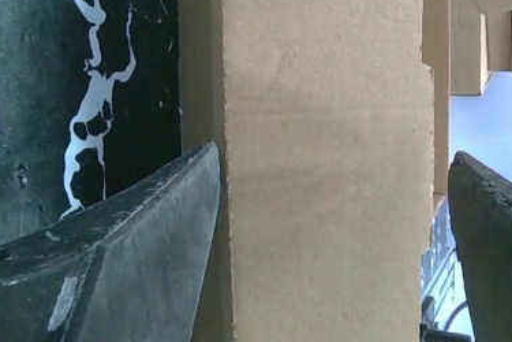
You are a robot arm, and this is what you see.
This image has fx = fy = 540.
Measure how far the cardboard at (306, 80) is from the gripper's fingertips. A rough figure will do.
Something like 1in.
